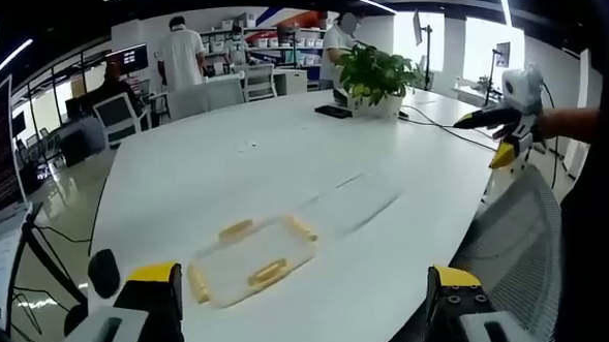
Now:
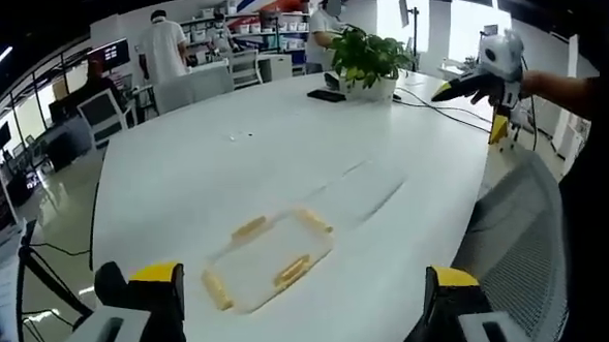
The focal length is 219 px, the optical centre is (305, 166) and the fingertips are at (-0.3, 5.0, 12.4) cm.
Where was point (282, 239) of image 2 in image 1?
[266, 243]
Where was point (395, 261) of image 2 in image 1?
[378, 274]
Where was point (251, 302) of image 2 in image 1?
[227, 298]
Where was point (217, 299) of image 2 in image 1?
[196, 292]
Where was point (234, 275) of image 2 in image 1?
[217, 272]
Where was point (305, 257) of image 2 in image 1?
[281, 262]
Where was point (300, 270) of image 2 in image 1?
[277, 273]
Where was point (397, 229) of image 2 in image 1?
[385, 242]
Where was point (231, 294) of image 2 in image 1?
[209, 290]
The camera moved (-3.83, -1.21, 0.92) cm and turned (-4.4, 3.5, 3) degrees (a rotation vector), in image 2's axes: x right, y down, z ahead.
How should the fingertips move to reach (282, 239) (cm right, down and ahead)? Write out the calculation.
Same point in image 1: (266, 243)
Lens distortion: small
Corrected for the turn = (266, 243) rotated by (4.4, -3.5, -3) degrees = (257, 228)
Parallax in x = 257 − 282 = -25 px
Pixels from centre = 257 − 305 = -48 px
Depth = (focal length × move right − pixels from centre × move ahead) / parallax = (219 × (-3.83) − (-48) × 0.92) / (-25) = (-838.77 − (-44.16)) / (-25) = -794.61 / (-25) = 31.8 cm
Right of the camera ≈ -3.5 cm
Down from the camera ≈ 10.9 cm
From the fingertips = (right, down, depth) − fingertips = (-3.5, 10.9, 31.8) − (-0.3, 5.0, 12.4) = (-3.2, 5.9, 19.4) cm
Between the fingers? no
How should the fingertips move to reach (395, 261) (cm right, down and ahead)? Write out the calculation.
Same point in image 1: (378, 274)
Lens distortion: too large to triangulate
Depth ≈ 28.0 cm
Right of the camera ≈ 13.1 cm
Down from the camera ≈ 13.9 cm
From the fingertips = (right, down, depth) − fingertips = (13.1, 13.9, 28.0) − (-0.3, 5.0, 12.4) = (13.4, 8.9, 15.6) cm
Between the fingers? no
